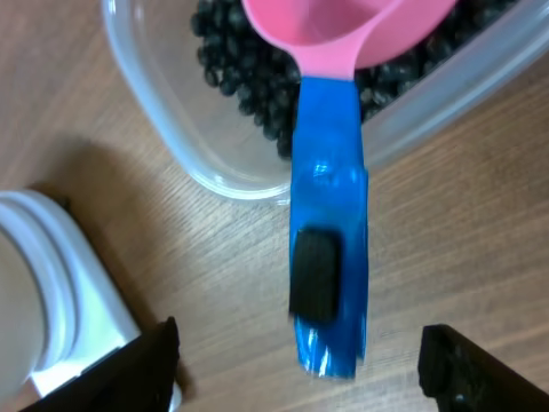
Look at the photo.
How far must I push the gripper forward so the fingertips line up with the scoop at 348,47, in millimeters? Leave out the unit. 37
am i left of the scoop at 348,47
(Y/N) Y
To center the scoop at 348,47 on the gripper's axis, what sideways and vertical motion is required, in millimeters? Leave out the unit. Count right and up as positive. 12, 68
